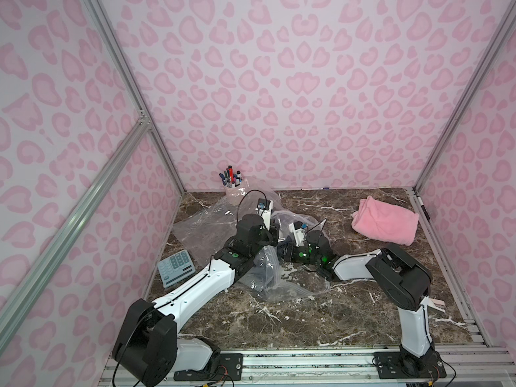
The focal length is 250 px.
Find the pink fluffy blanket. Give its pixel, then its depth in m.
(379, 220), 1.062 m
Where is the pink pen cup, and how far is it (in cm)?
(235, 195), 109.3 cm
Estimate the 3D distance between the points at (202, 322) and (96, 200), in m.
0.500
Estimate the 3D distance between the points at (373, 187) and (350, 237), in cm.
36.3
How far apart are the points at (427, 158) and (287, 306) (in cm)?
90.7
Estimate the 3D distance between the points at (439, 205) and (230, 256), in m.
0.985
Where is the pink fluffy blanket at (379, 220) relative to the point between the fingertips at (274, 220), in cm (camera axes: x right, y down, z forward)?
44.0, 1.0, 22.1
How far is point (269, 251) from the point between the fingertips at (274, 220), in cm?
10.6
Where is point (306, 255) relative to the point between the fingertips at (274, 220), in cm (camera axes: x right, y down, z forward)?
10.9, 11.6, -2.0
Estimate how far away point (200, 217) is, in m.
1.109
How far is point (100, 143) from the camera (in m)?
0.752
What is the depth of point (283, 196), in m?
1.213
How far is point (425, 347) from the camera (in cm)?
62.8
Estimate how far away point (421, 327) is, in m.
0.584
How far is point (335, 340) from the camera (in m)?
0.799
